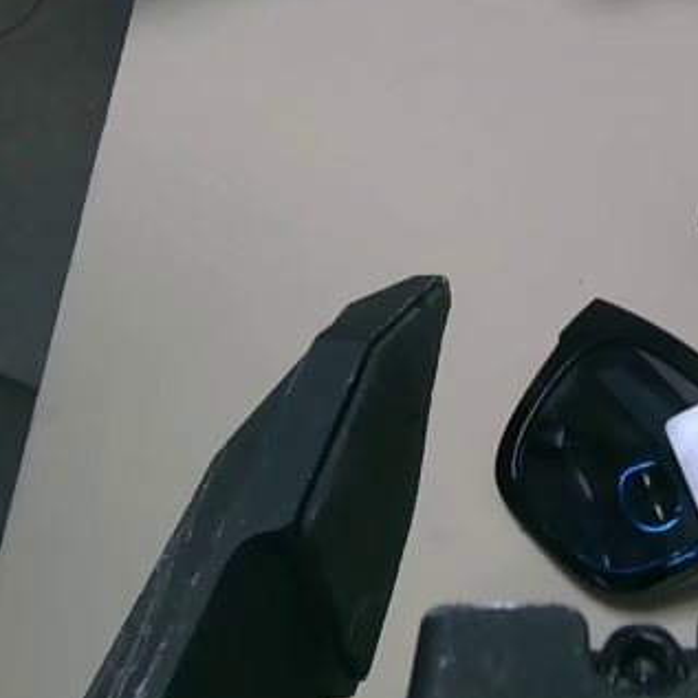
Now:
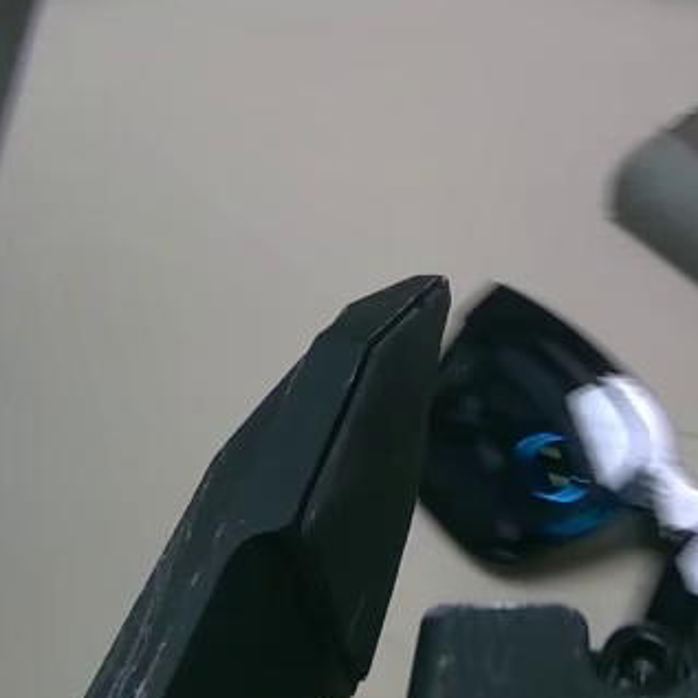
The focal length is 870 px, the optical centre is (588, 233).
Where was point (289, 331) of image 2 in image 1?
hidden
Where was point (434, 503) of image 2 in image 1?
[542, 531]
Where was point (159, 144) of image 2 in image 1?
[245, 170]
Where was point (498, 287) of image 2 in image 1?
[596, 302]
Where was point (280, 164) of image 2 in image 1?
[365, 187]
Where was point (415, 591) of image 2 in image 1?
hidden
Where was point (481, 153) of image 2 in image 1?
[564, 172]
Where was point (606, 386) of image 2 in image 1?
out of view
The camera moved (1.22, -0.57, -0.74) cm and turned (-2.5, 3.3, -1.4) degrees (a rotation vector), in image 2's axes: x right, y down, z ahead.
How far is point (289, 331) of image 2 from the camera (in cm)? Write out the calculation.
Match in image 1: hidden, so can't triangulate
Depth ~ 21.8 cm
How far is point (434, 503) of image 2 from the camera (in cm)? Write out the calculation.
Match in image 1: (542, 531)
Lens distortion: small
Without the rotation = (542, 531) rotated by (2.5, -3.3, 1.4) degrees = (486, 489)
Parallax in x = 486 - 434 = 52 px
Pixels from centre = 486 - 588 = -102 px
Depth = (focal length * move right - pixels from centre * move ahead) / parallax = (870 * 1.22 - (-102) * (-0.74)) / 52 = (1061.4 - 75.48) / 52 = 985.92 / 52 = 19.0 cm
